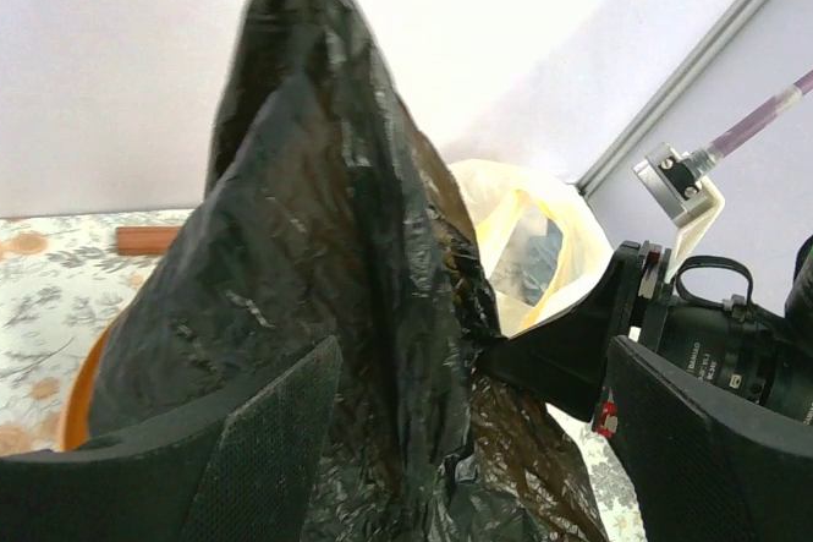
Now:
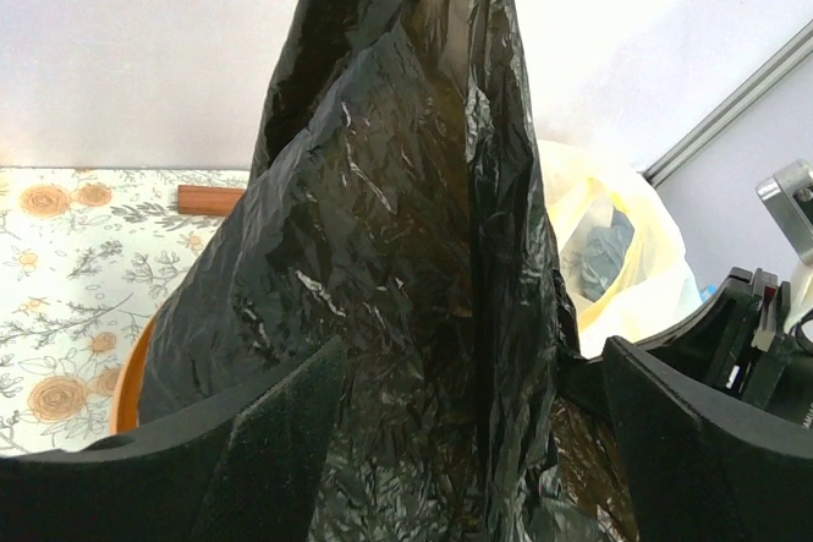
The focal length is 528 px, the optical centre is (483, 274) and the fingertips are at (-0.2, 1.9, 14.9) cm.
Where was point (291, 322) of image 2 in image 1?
[224, 336]
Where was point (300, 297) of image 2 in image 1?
[230, 313]
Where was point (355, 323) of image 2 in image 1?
[284, 334]
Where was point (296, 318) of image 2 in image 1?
[228, 332]
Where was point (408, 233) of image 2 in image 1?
[325, 252]
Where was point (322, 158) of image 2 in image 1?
[241, 189]
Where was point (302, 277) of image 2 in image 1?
[231, 294]
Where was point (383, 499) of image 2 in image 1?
[324, 485]
